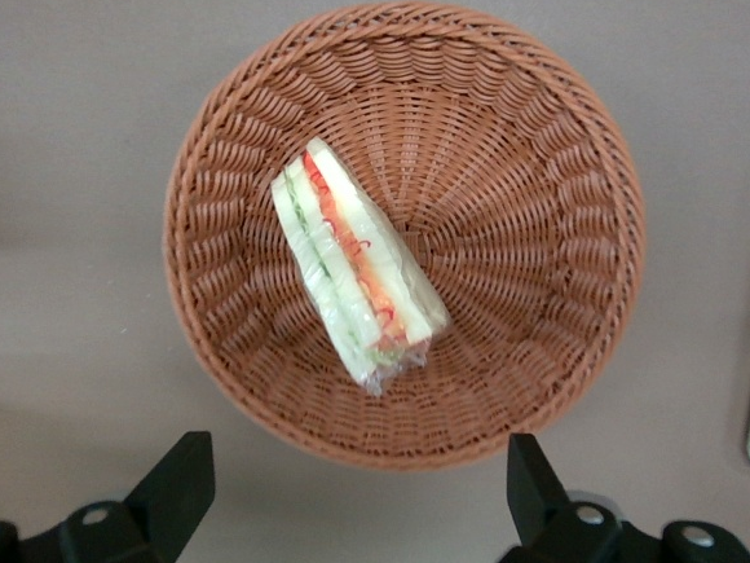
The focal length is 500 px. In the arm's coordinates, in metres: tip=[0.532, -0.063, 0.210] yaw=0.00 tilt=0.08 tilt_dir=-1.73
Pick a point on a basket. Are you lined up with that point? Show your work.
Basket: pixel (528, 221)
Where the gripper would land: (377, 348)
Gap right in the image ≈ 0.096 m
Gap up in the image ≈ 0.044 m
Image right, in the arm's axes = (cos(yaw), sin(yaw)) = (cos(0.00), sin(0.00)) = (1.000, 0.000)
Image up, in the arm's axes = (-sin(yaw), cos(yaw)) = (0.000, 1.000)
Move = gap right × image right + gap up × image up = 0.096 × (1.000, 0.000) + 0.044 × (0.000, 1.000) = (0.096, 0.044) m
Target = tip + move = (0.532, -0.063) + (0.096, 0.044) = (0.628, -0.019) m
Length of the move = √(0.096² + 0.044²) = 0.106 m
Lined up (within 0.02 m)? 0.106 ≥ 0.02, so no
